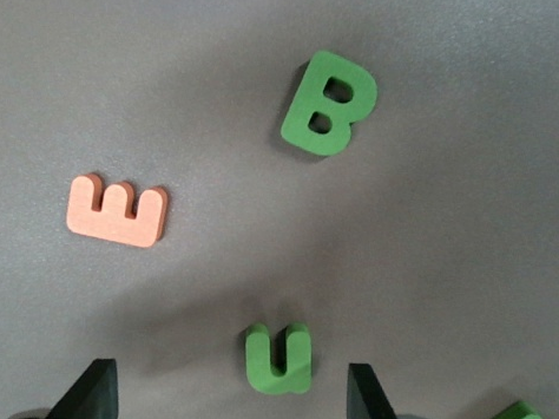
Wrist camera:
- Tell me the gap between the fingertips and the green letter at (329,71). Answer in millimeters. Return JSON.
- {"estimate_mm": 115}
